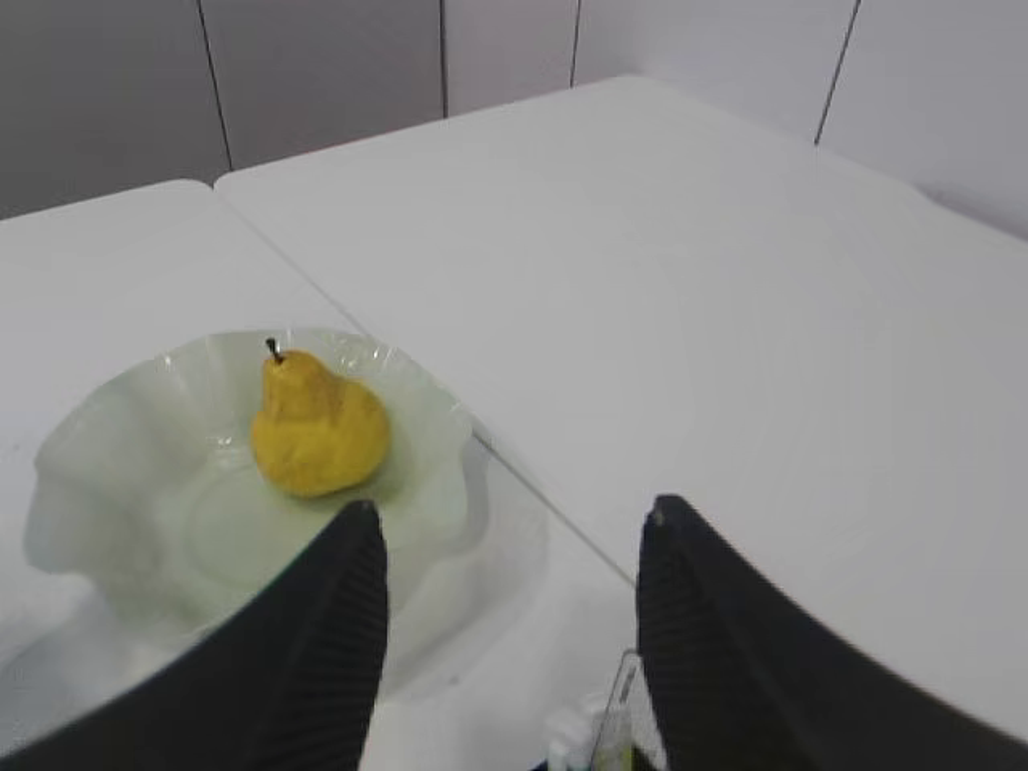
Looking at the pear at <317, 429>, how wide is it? I'd say 72 mm.
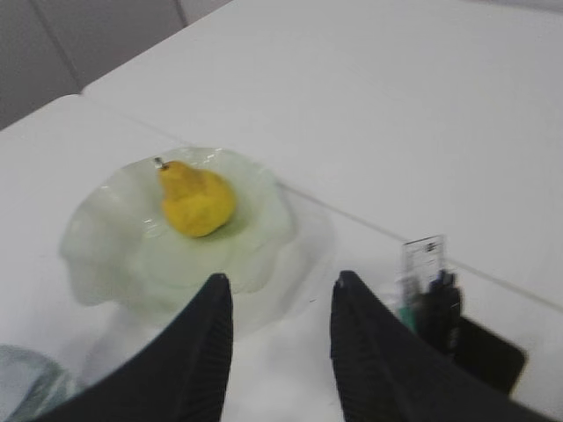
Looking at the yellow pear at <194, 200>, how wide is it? I'd say 72 mm.
